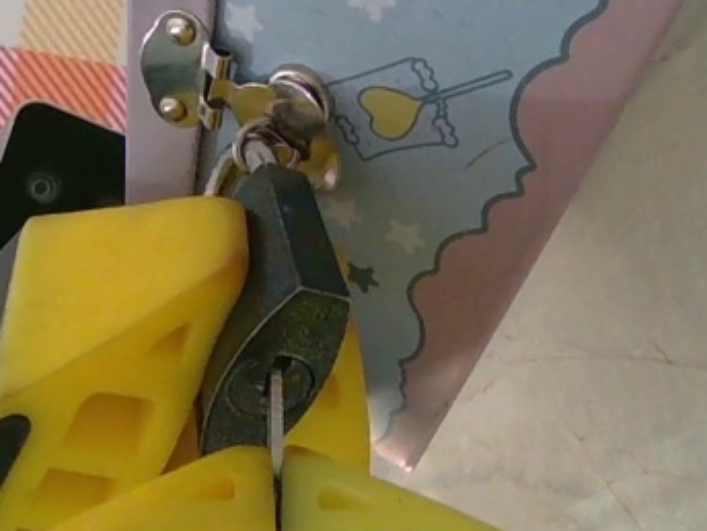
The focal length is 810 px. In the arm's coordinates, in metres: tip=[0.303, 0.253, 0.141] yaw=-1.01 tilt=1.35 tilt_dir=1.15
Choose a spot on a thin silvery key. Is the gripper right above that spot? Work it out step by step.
Thin silvery key: at (276, 414)
Spot straight below the gripper: right of the picture
Gap right in the picture: about 0.000 m
Gap up in the picture: about 0.008 m
Picture right, in the arm's axes = (cos(yaw), sin(yaw)) = (cos(-1.01), sin(-1.01)) = (0.532, -0.847)
Picture up, in the arm's axes = (-sin(yaw), cos(yaw)) = (0.847, 0.532)
Move = gap right * picture right + gap up * picture up = 0.000 * (0.532, -0.847) + 0.008 * (0.847, 0.532) = (0.007, 0.004) m
Goal = tip + move = (0.303, 0.253) + (0.007, 0.004) = (0.310, 0.257) m
Length of the move = sqrt(0.007^2 + 0.004^2) = 0.008 m
Lined up (within 0.02 m)? 0.008 < 0.02, so yes
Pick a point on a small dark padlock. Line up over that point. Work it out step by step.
Small dark padlock: at (276, 297)
Spot straight below the gripper: right of the picture
Gap right in the picture: about 0.007 m (measured in the arm's xy plane; from this camera angle, the point appears left of the landing spot)
Gap up in the picture: about 0.020 m
Picture right, in the arm's axes = (cos(yaw), sin(yaw)) = (cos(-1.01), sin(-1.01)) = (0.532, -0.847)
Picture up, in the arm's axes = (-sin(yaw), cos(yaw)) = (0.847, 0.532)
Move = gap right * picture right + gap up * picture up = 0.007 * (0.532, -0.847) + 0.020 * (0.847, 0.532) = (0.021, 0.005) m
Goal = tip + move = (0.303, 0.253) + (0.021, 0.005) = (0.324, 0.258) m
Length of the move = sqrt(0.021^2 + 0.005^2) = 0.022 m
Already lined up (within 0.02 m)? 0.022 >= 0.02, so no
